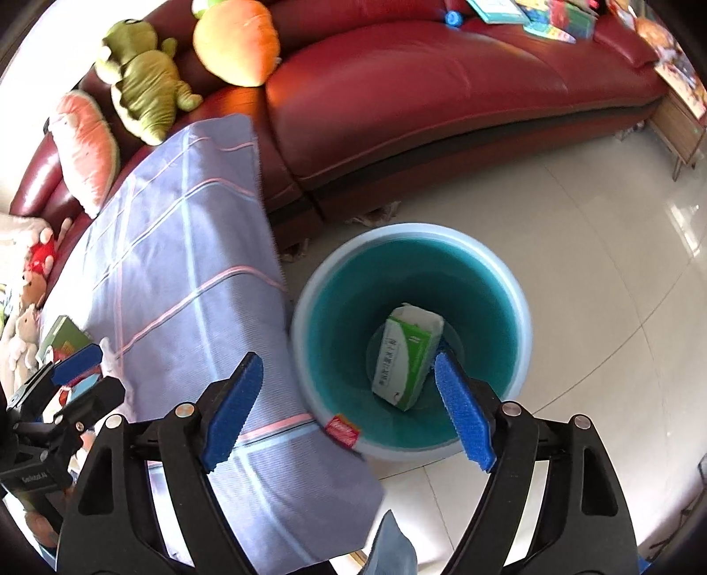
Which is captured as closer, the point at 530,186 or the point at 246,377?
the point at 246,377

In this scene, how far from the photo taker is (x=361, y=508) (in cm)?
16.8

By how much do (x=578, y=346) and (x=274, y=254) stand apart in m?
0.763

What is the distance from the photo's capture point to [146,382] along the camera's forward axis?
23.2 centimetres

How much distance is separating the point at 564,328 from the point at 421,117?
0.626 metres

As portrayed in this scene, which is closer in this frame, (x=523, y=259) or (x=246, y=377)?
(x=246, y=377)

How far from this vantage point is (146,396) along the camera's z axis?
22.6cm

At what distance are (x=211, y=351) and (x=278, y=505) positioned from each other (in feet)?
0.483

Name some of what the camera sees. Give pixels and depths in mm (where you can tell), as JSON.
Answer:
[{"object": "red sofa", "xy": [442, 80], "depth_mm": 398}, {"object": "tiled floor", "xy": [597, 230]}, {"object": "green-and-white box", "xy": [407, 358], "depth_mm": 388}, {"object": "teal bin", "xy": [522, 310], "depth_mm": 220}]

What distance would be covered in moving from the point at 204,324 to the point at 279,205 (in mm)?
339

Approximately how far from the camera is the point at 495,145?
53.8 centimetres

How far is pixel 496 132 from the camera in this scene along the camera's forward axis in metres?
0.495

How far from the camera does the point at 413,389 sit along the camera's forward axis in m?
0.394

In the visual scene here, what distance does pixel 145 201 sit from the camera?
1.193ft

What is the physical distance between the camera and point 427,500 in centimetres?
50.6

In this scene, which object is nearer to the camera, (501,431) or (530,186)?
(501,431)

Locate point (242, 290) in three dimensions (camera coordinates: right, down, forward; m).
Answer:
(-0.101, 0.005, 0.243)

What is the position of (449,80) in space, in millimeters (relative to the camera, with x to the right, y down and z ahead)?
(196, -401, 396)
